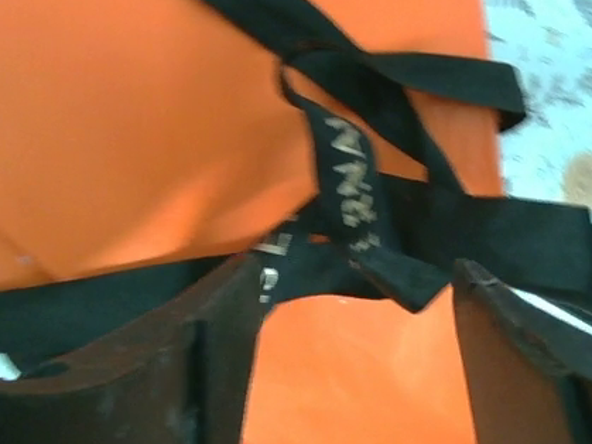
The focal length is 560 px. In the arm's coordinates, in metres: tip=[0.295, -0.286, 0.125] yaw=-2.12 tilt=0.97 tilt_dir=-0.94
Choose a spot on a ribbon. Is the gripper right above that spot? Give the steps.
Ribbon: at (349, 176)
Going straight down, the gripper lands at: (294, 253)
Gap right in the picture ≈ 0.008 m
Gap up in the picture ≈ 0.026 m
Picture right, in the arm's axes = (cos(yaw), sin(yaw)) = (cos(-2.12), sin(-2.12)) = (-0.522, -0.853)
Picture up, in the arm's axes = (-sin(yaw), cos(yaw)) = (0.853, -0.522)
Move = gap right × picture right + gap up × picture up = 0.008 × (-0.522, -0.853) + 0.026 × (0.853, -0.522) = (0.018, -0.020) m
Goal = tip + move = (0.295, -0.286) + (0.018, -0.020) = (0.313, -0.306) m
Distance to move = √(0.018² + (-0.020)²) = 0.027 m
Lined up (within 0.02 m)? 0.027 ≥ 0.02, so no
